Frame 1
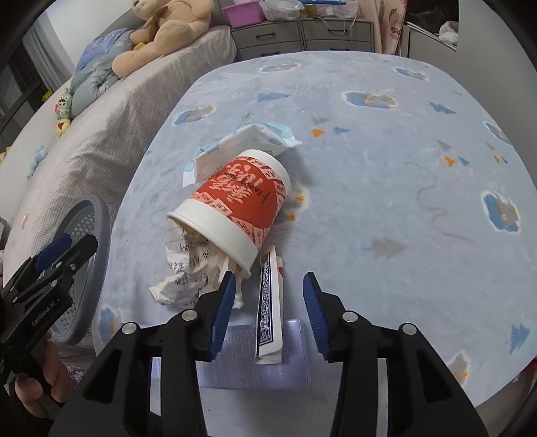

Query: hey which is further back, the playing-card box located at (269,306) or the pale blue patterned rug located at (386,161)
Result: the pale blue patterned rug
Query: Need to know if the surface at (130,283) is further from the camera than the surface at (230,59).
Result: no
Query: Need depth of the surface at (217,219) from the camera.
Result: ~12.1 centimeters
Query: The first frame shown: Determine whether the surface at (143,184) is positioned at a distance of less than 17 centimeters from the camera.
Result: no
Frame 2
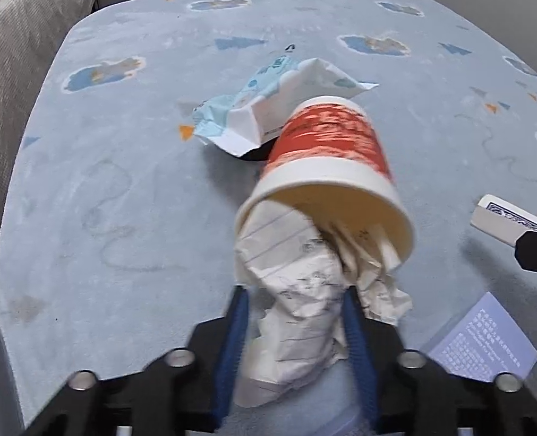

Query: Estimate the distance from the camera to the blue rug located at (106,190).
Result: ~18.5 centimeters
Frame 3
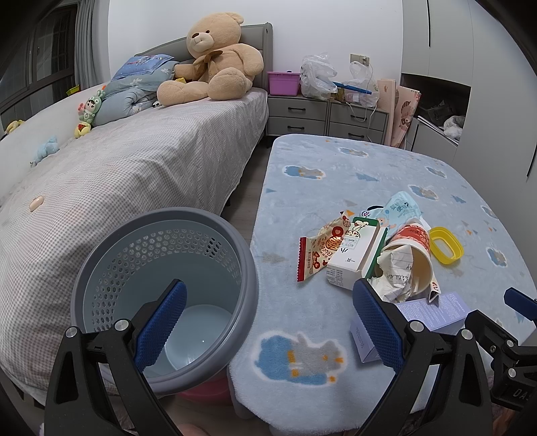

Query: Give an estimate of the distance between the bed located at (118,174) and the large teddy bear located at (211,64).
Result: ~125.9 centimeters
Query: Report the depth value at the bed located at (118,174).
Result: ~32.3 centimeters
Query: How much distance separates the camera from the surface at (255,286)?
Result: ~20.9 centimeters
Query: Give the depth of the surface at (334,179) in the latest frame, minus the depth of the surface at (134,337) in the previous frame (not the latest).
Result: 26.0 centimeters
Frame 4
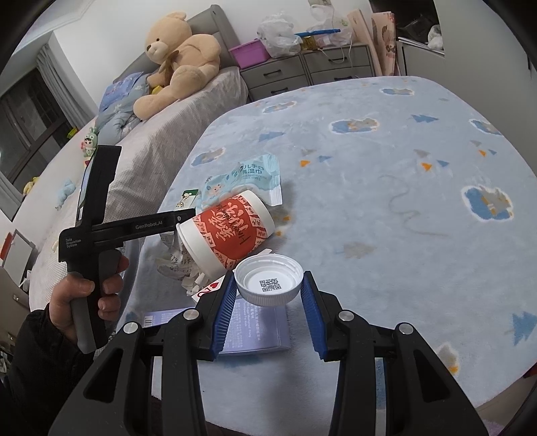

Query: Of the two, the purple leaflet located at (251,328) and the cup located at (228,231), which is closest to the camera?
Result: the purple leaflet
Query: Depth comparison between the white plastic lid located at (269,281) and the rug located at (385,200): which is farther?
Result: the rug
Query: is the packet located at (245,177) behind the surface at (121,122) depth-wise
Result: no
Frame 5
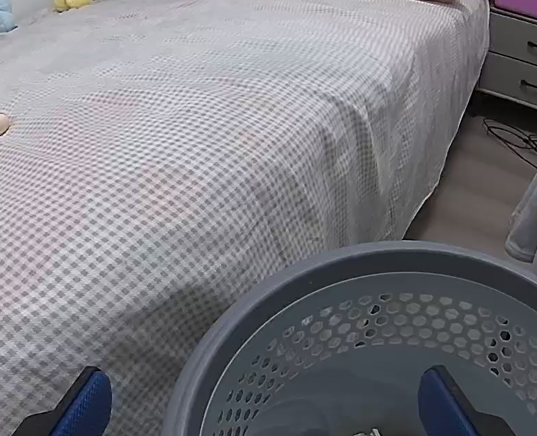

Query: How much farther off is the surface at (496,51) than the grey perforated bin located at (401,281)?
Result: ~100.8 centimeters
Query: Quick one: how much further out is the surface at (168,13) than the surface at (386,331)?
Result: ~44.9 centimeters
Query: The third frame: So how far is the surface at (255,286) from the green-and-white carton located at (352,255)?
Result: ~10.9 centimeters
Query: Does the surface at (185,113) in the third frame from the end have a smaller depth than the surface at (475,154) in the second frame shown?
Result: no
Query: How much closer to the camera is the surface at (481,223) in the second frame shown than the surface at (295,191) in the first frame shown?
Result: 4.3 centimeters
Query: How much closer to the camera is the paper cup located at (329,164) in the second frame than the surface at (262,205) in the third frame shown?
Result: 21.9 centimeters
